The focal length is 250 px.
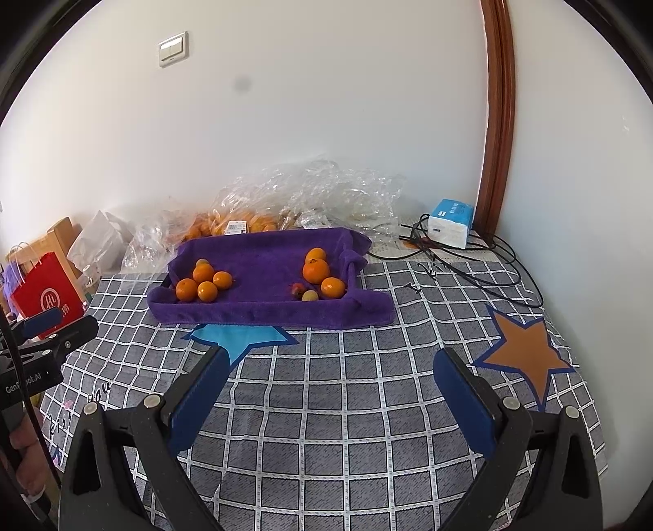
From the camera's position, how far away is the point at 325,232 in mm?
482

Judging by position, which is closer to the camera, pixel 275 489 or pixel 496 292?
pixel 275 489

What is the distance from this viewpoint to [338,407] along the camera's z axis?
0.247 metres

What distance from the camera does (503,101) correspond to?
1.278ft

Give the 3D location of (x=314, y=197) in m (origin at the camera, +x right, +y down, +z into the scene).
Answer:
(-0.038, -0.178, 0.541)

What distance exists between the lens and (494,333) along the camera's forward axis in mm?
304

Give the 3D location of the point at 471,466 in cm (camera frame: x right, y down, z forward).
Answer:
(14.2, 19.1, 17.0)

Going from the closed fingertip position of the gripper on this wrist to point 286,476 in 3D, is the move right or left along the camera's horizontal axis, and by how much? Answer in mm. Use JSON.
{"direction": "left", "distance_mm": 44}

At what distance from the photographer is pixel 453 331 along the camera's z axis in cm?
31.6

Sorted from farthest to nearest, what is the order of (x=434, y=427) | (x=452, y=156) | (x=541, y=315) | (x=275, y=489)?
(x=452, y=156), (x=541, y=315), (x=434, y=427), (x=275, y=489)

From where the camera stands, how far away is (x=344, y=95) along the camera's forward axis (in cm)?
46.4

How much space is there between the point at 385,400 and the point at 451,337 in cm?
13.0

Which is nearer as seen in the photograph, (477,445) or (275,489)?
(477,445)

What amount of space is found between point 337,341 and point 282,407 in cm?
11.3

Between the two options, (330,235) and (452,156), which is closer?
(330,235)

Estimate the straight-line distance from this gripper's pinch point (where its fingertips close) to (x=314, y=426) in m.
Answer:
0.154

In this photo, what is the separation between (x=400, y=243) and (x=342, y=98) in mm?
361

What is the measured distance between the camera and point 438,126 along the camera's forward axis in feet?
1.623

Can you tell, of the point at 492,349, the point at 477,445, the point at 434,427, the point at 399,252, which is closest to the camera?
the point at 477,445

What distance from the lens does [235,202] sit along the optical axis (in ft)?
1.811

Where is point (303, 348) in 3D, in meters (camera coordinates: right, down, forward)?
(-0.037, 0.091, 0.316)

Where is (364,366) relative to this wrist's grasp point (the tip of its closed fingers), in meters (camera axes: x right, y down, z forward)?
(0.038, 0.069, 0.158)

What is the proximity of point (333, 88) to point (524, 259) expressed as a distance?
1.963 feet

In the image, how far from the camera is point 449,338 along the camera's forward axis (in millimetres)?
305

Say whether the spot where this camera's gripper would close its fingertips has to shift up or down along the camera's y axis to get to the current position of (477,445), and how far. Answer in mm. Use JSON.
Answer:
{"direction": "down", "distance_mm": 20}

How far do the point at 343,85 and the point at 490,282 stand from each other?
52.1 centimetres

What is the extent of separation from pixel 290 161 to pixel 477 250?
0.480m
